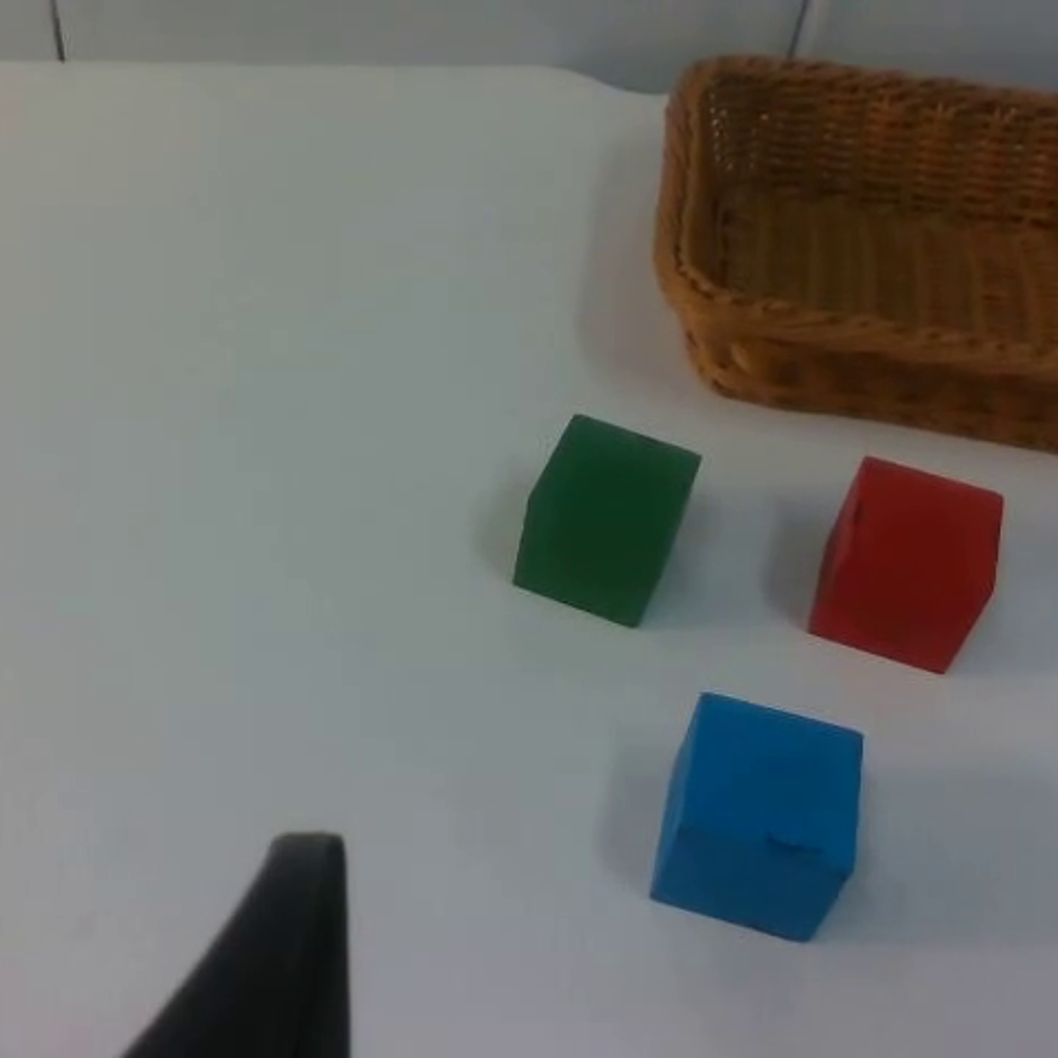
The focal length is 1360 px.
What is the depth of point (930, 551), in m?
0.464
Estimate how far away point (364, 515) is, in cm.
53.0
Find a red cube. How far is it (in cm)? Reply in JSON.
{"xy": [908, 562], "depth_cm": 46.3}
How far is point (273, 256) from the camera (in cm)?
63.4
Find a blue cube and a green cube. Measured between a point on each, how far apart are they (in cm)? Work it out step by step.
Blue cube: pixel (759, 812), depth ≈ 39.6 cm
Green cube: pixel (604, 520), depth ≈ 46.8 cm
Gap in the image plane ≈ 9.3 cm
Depth gap = 46.8 - 39.6 = 7.2 cm
Distance = sqrt(gap in the image plane^2 + depth gap^2) = sqrt(9.3^2 + 7.2^2) = 11.8 cm
